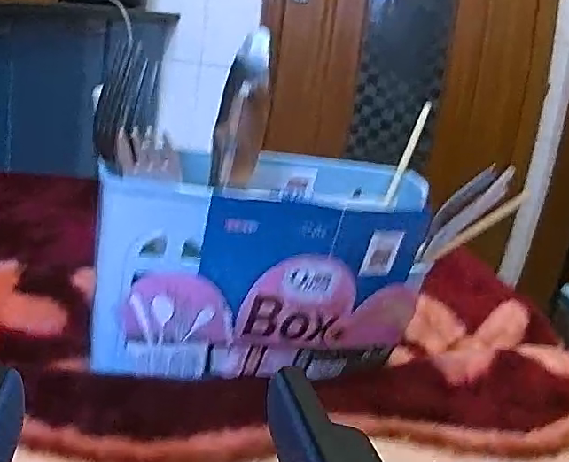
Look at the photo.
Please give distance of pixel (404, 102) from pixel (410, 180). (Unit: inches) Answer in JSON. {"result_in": 50.8}
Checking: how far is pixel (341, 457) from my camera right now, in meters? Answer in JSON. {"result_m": 0.089}
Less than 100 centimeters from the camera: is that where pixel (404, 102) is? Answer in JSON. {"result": false}
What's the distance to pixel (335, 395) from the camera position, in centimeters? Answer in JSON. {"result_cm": 29.6}
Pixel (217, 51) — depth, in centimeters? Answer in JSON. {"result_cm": 158.5}
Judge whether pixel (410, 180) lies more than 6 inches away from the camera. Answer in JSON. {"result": true}
